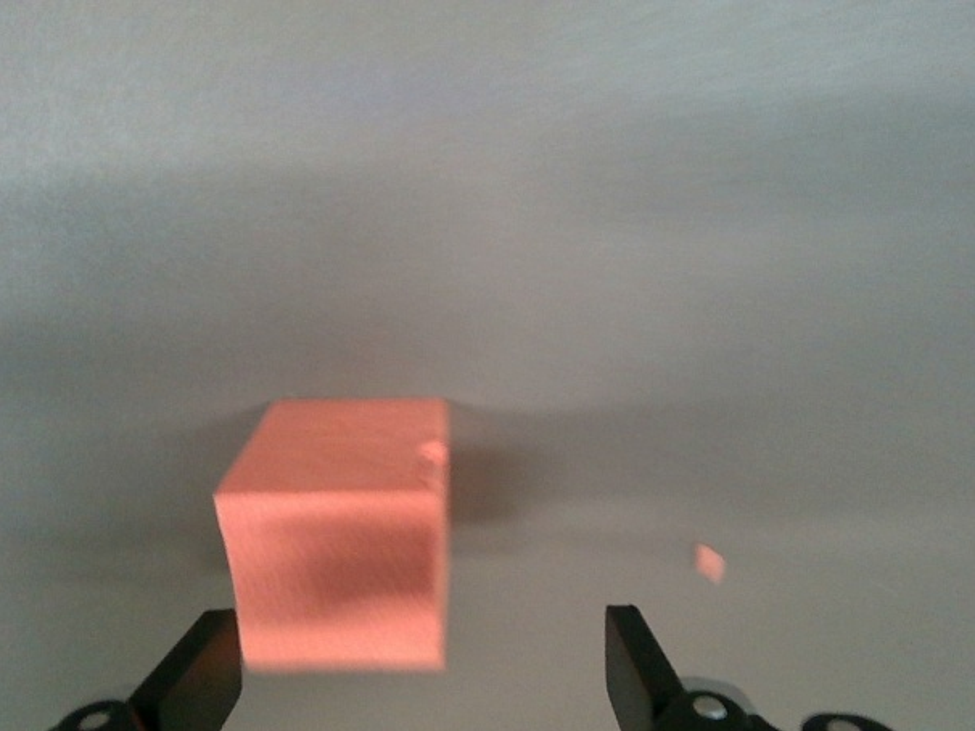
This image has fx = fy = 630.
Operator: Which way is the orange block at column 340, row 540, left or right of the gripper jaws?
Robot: Left
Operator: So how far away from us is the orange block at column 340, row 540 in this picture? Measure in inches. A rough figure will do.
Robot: 6 inches
